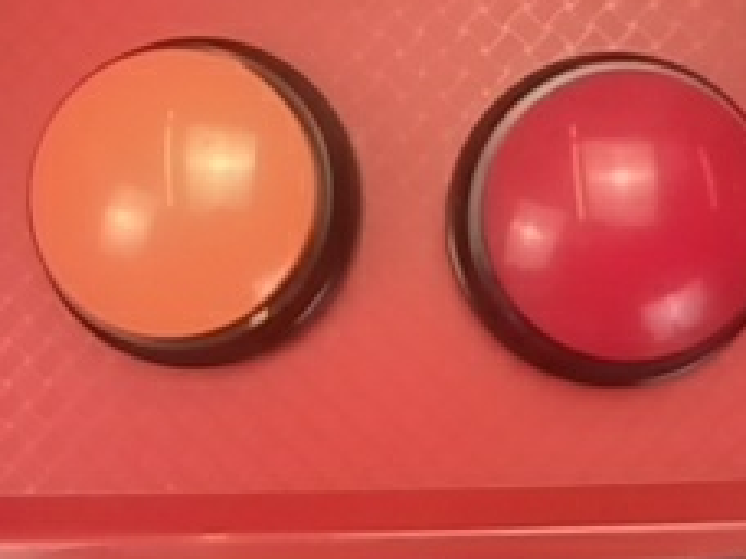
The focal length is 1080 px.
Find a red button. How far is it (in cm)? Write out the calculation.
Location: (620, 217)
Edge pixels: (616, 57), (616, 384)
Apparent span = 384 - 57 = 327 px
Physical span ≈ 8.3 cm
Depth = focal length × physical span / apparent span = 1080 × 8.3 / 327 = 27.4 cm
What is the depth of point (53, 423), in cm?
29.4
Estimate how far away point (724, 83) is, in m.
0.298
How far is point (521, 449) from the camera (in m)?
0.292
